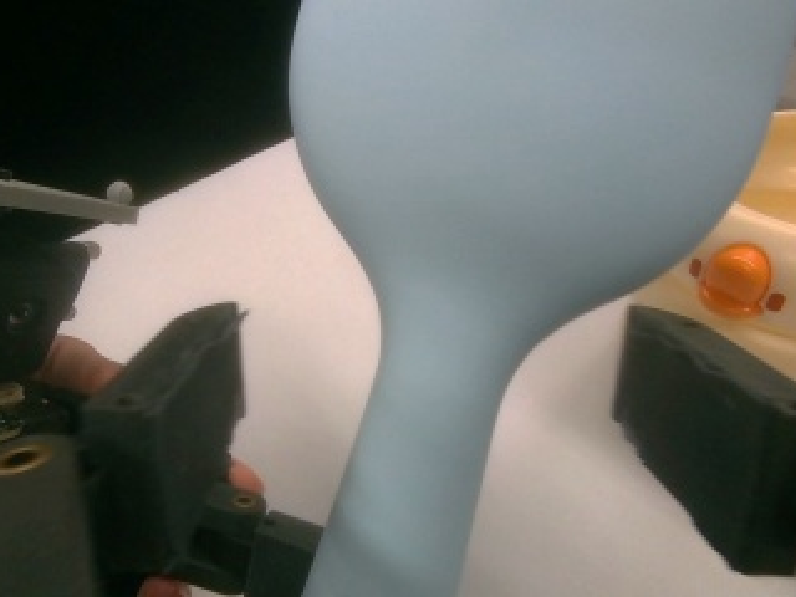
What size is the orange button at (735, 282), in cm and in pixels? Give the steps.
Actual span ≈ 2.1 cm
Edge pixels: (735, 245), (735, 317)
Span in pixels = 317 − 245 = 72 px
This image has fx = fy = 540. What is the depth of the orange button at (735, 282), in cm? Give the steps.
Distance = focal length × actual span ÷ span in pixels = 540 × 2.1 ÷ 72 = 15.8 cm
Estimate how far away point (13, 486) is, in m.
0.058
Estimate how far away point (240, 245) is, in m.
0.358
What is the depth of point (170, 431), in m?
0.069
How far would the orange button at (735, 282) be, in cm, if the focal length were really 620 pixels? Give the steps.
Distance = focal length × actual span ÷ span in pixels = 620 × 2.1 ÷ 72 = 18.1 cm
